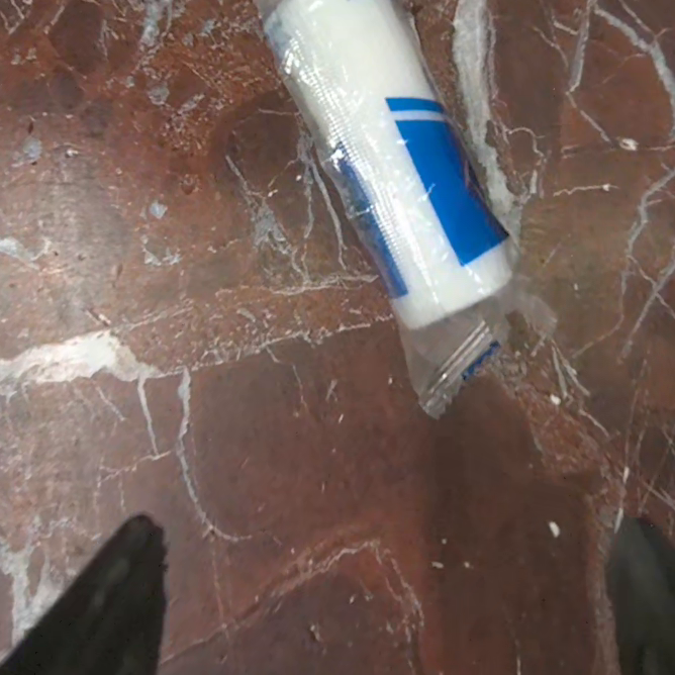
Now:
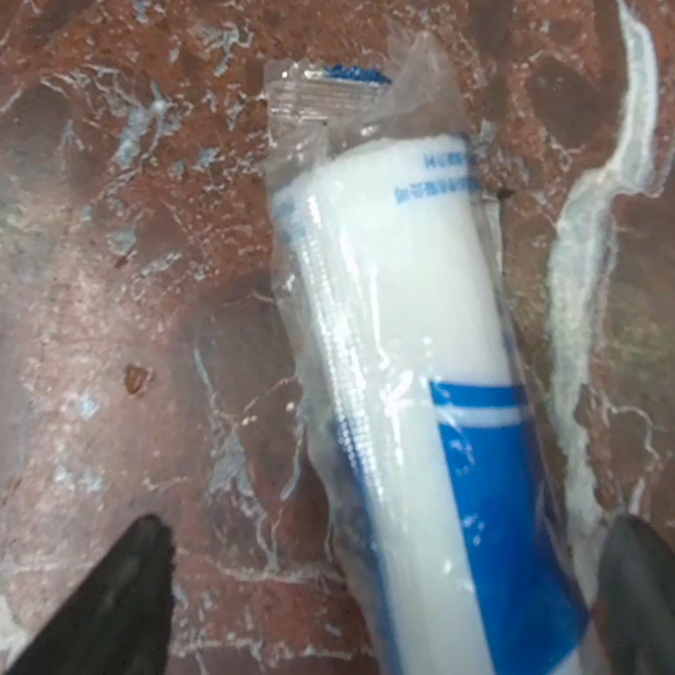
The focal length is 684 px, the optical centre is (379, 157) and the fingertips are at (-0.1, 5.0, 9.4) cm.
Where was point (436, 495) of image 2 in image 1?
[402, 164]
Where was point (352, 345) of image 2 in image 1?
[332, 93]
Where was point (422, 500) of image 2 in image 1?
[393, 171]
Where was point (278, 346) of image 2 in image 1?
[283, 142]
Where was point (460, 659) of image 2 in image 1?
[432, 259]
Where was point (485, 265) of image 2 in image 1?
[408, 36]
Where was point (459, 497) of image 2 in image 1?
[416, 162]
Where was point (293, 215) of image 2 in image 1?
[281, 28]
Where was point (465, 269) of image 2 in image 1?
[395, 36]
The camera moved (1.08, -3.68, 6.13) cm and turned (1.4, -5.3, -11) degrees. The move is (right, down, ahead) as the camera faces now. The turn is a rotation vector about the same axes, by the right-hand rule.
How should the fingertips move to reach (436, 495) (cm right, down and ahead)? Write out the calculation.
Match in image 1: (402, 164)
Lens distortion: small
Corrected for the turn = (402, 164) rotated by (-1.4, 5.3, 11) degrees = (462, 191)
Shift in y = 191 - 495 = -304 px
Pixels from centre = 191 - 157 = 34 px
Depth = (focal length * move down - pixels from centre * move ahead) / shift = (684 * (-3.68) - 34 * 6.13) / (-304) = (-2517.12 - 208.42) / (-304) = -2725.54 / (-304) = 9.0 cm
Right of the camera: about 0.8 cm
Down from the camera: about 4.2 cm
Offset = (right, down, depth) - fingertips = (0.8, 4.2, 9.0) - (-0.1, 5.0, 9.4) = (0.9, -0.8, -0.4) cm
Would the fingertips close on that exact spot? maybe
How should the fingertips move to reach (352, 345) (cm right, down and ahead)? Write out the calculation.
Match in image 1: (332, 93)
Lens distortion: small
Corrected for the turn = (332, 93) rotated by (-1.4, 5.3, 11) degrees = (406, 108)
Shift in y = 108 - 345 = -237 px
Pixels from centre = 108 - 157 = -49 px
Depth = (focal length * move down - pixels from centre * move ahead) / shift = (684 * (-3.68) - (-49) * 6.13) / (-237) = (-2517.12 - (-300.37)) / (-237) = -2216.75 / (-237) = 9.4 cm
Right of the camera: about -0.4 cm
Down from the camera: about 2.4 cm
Offset = (right, down, depth) - fingertips = (-0.4, 2.4, 9.4) - (-0.1, 5.0, 9.4) = (-0.3, -2.6, 0.0) cm
Would the fingertips close on that exact spot? no
